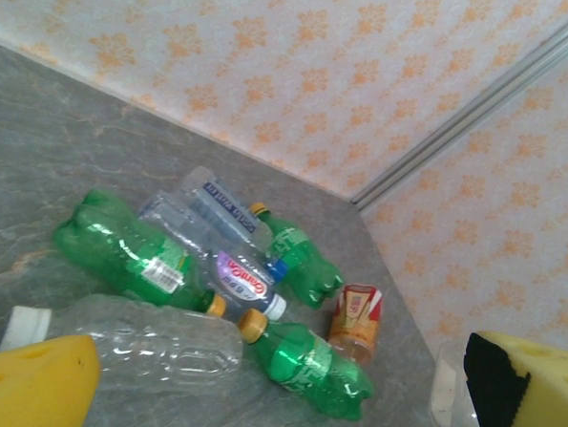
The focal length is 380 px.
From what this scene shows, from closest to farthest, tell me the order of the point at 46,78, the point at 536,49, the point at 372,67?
the point at 46,78, the point at 372,67, the point at 536,49

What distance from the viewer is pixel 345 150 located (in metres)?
0.791

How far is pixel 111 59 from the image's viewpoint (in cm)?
49.6

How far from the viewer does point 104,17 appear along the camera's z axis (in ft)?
1.495

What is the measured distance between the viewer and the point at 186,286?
1.053 ft

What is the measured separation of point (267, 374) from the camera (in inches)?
14.78

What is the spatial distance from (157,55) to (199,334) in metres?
0.403

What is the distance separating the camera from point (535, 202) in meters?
0.688

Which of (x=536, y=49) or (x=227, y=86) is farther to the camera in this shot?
(x=536, y=49)

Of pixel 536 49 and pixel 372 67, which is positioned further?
pixel 536 49

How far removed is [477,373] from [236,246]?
32.1 cm

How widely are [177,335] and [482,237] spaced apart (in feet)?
2.161

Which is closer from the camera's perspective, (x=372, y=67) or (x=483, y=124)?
(x=372, y=67)

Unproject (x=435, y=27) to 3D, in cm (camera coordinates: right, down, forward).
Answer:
(25.0, -30.7, 62.0)

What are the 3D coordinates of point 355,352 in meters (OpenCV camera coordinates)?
(0.087, 0.168, 0.457)

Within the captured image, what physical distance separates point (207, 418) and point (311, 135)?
538mm

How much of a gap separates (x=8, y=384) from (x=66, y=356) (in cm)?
1.6

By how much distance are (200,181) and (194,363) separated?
0.204 m

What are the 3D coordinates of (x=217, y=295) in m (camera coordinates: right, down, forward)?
(-0.064, 0.079, 0.357)

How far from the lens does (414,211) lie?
845 millimetres

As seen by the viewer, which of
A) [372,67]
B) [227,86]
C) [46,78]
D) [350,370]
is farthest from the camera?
[372,67]

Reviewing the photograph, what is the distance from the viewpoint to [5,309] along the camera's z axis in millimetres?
256

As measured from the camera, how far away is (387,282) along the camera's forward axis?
73.8cm
